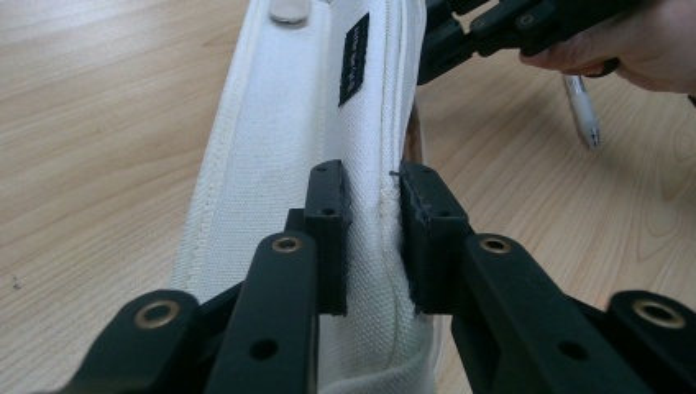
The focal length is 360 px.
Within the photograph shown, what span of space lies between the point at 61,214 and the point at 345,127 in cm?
13.3

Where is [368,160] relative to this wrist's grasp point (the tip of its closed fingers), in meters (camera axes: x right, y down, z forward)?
(-0.003, -0.014, 0.003)

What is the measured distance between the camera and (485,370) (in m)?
0.069

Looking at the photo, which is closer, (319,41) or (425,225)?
(425,225)

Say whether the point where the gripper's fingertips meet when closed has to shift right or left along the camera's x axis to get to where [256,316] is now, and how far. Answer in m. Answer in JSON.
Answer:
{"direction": "left", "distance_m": 0.025}

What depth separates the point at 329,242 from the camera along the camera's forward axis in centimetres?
8.5

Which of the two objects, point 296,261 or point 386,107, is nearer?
point 296,261

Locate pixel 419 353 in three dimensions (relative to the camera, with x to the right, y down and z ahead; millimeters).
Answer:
(18, 40, 92)

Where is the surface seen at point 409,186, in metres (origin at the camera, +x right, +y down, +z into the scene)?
(0.017, -0.003, 0.100)

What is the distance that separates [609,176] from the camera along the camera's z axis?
0.260 meters

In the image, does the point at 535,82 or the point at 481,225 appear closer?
the point at 481,225

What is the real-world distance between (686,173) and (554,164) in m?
0.132

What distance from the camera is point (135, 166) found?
175 mm

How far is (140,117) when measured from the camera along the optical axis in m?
0.189

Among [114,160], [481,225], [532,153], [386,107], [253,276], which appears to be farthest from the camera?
[532,153]

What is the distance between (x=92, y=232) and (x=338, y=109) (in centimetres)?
12.1

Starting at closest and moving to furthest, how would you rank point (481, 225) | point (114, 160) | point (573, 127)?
point (114, 160) → point (481, 225) → point (573, 127)

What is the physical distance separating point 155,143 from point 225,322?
145 mm

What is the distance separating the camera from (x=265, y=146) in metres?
0.190

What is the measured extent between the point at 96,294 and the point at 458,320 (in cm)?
14.4

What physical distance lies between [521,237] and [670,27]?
0.425 ft

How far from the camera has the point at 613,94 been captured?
31.5cm

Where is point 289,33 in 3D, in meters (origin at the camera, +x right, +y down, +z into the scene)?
(-0.037, -0.104, 0.225)

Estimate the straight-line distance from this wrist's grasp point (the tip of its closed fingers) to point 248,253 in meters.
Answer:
0.080

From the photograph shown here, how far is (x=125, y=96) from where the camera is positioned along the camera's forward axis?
192 mm

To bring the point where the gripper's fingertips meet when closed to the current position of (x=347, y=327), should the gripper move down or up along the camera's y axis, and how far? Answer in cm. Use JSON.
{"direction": "down", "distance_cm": 3.4}

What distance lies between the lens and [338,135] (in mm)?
137
